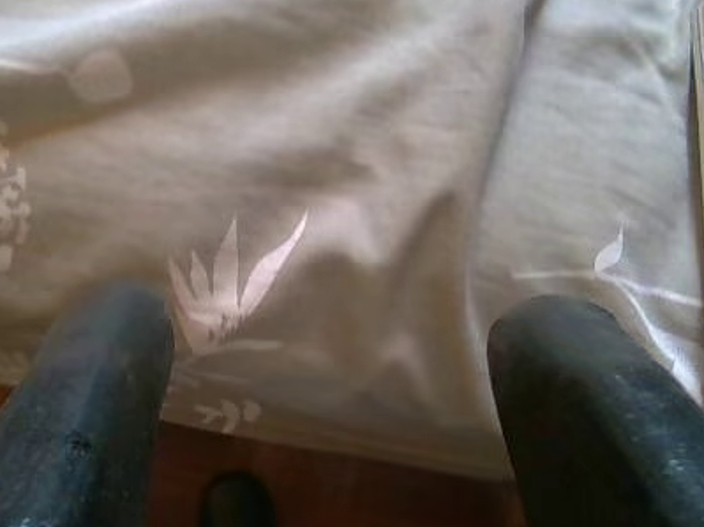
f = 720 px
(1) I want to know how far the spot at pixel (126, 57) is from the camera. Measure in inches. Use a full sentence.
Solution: The camera is separated from the spot at pixel (126, 57) by 10.4 in.
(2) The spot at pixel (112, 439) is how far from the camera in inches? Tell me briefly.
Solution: The depth at the spot at pixel (112, 439) is 2.6 in.
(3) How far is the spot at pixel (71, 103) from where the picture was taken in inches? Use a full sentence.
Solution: The spot at pixel (71, 103) has a depth from the camera of 10.3 in.
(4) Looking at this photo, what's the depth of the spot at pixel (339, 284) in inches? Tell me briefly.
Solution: The depth at the spot at pixel (339, 284) is 10.9 in.
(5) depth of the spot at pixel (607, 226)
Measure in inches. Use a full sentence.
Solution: The camera is separated from the spot at pixel (607, 226) by 11.5 in.
